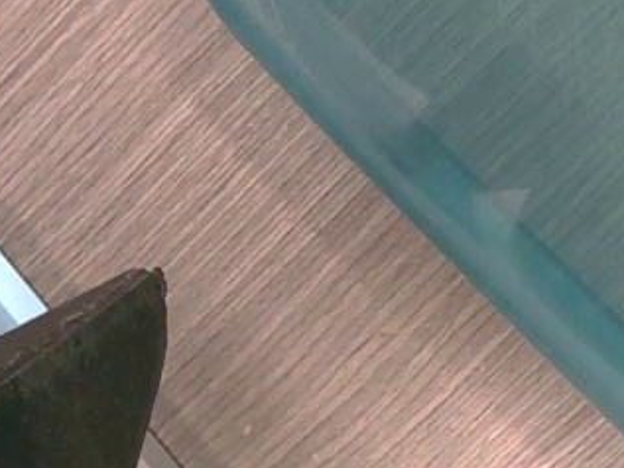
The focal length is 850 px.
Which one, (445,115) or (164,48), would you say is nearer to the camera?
(445,115)

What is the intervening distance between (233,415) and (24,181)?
0.099 meters

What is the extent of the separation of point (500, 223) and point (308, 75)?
7.2cm

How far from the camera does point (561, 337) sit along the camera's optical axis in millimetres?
240

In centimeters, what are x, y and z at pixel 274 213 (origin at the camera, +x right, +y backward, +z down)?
(-1.0, -26.2, -0.7)

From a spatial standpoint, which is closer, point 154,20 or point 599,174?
point 599,174

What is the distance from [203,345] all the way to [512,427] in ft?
0.319

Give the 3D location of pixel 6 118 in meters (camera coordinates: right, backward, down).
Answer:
(-0.095, -0.282, -0.037)

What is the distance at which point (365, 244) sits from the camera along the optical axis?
0.255 metres

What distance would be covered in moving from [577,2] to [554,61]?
18mm

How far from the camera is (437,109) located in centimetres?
24.6

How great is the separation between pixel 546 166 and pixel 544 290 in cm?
3.6

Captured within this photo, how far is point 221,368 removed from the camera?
270mm

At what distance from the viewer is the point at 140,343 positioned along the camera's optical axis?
0.143 meters

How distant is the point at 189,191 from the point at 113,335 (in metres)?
0.140

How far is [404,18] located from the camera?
24.7 cm

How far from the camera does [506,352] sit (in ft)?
0.809

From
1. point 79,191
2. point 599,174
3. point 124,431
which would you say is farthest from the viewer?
point 79,191

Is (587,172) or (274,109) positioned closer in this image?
(587,172)

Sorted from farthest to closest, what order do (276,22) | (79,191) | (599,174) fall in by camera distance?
(79,191) → (276,22) → (599,174)

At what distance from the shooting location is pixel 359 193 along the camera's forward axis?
0.835 ft

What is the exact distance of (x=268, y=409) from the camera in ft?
0.876

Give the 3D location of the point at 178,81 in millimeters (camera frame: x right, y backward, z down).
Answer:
(-40, -267, -47)
